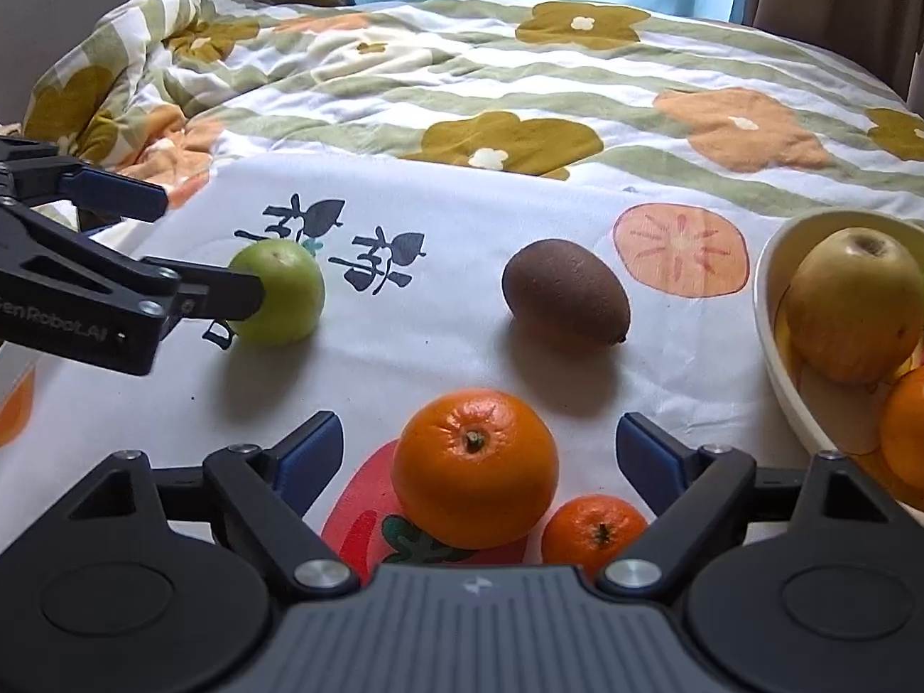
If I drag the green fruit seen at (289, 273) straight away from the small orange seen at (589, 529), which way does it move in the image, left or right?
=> Left
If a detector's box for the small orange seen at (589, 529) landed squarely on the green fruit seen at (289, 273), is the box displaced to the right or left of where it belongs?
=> Left
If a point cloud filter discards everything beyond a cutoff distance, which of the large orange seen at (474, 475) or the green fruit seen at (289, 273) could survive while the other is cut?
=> The large orange
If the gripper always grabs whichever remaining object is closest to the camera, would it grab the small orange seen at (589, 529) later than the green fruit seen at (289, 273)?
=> No
